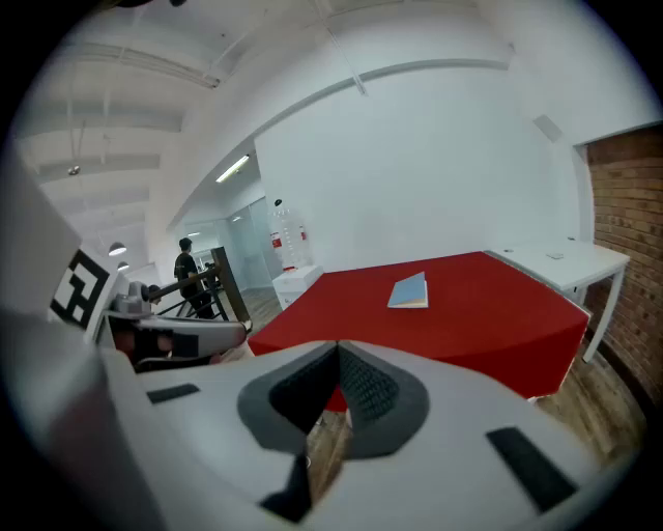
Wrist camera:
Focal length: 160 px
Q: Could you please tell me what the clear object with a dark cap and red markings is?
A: A plastic bottle
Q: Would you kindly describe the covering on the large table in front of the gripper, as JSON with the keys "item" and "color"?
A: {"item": "tablecloth", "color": "red"}
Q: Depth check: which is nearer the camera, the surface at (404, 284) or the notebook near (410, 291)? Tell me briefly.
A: Looks like the notebook near (410, 291).
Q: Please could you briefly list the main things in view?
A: Gripper, tables, book, bottle, person, treadmill-like machine, brick wall
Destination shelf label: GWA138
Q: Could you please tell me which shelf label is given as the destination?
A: GWA138
